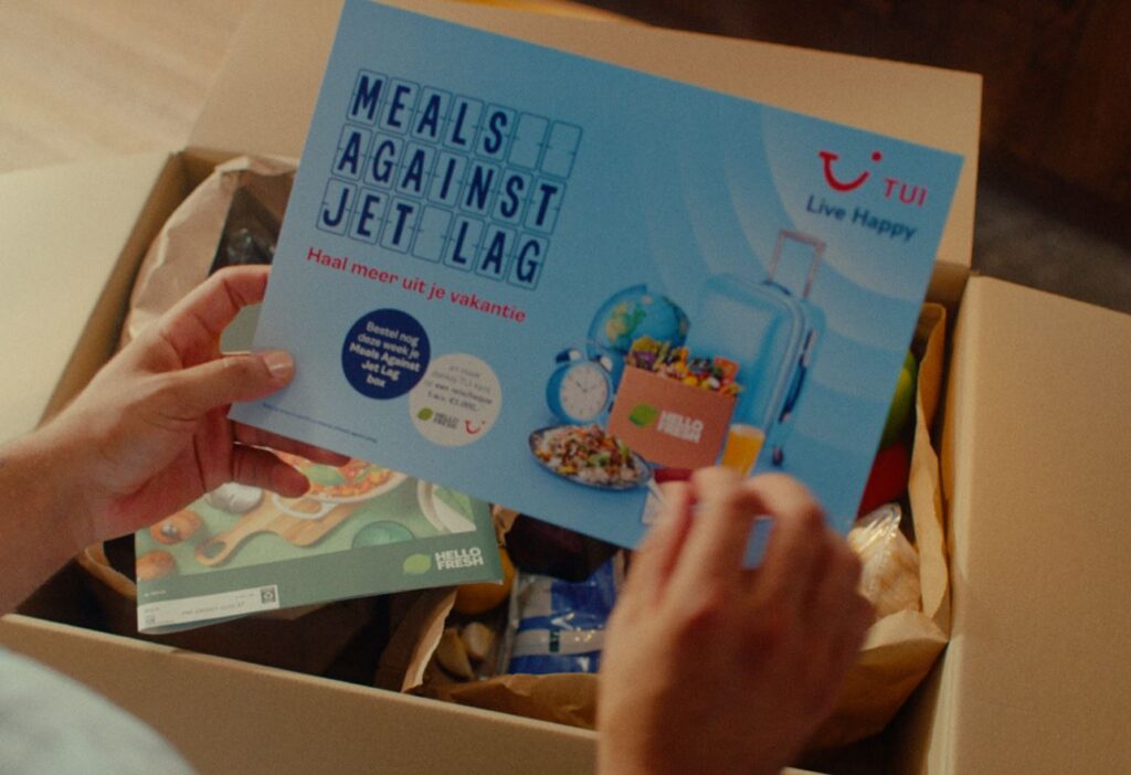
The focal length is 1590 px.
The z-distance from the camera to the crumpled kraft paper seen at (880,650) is 687 mm.
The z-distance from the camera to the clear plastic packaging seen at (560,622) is 758 mm.
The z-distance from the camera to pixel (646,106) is 645 mm.
